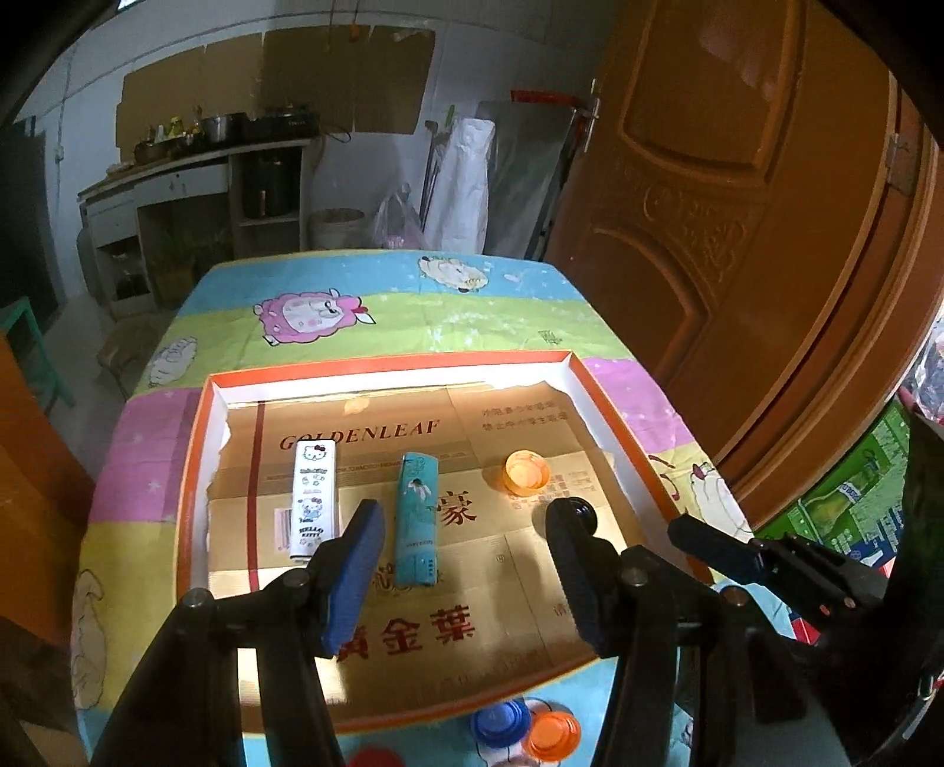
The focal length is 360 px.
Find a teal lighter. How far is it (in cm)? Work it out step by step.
Location: (416, 519)
Opposite edges: (396, 519), (437, 520)
Size in pixels = sqrt((437 - 396)^2 + (520 - 519)^2) = 41 px
Physical size: about 2.3 cm
Distance from the camera = focal length * physical size / size in pixels = 360 * 2.3 / 41 = 20.2 cm
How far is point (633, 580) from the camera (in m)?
0.07
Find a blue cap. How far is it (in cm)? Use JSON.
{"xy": [499, 721], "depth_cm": 12.6}
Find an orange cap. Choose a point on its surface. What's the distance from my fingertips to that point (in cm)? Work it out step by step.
Where the fingertips would meet: at (467, 506), depth: about 13.1 cm
Orange cap: at (527, 472), depth: about 23.3 cm
Forward = object depth - fingertip depth = 23.3 - 13.1 = 10.2 cm
Right of the fingertips: about 3.9 cm
Down from the fingertips: about 0.5 cm
Total distance = sqrt(forward^2 + right^2 + down^2) = sqrt(10.2^2 + 3.9^2 + 0.5^2) = 10.9 cm
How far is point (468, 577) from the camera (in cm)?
18.8
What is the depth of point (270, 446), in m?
0.22
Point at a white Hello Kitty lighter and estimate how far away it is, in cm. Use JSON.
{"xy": [314, 498], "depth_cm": 18.6}
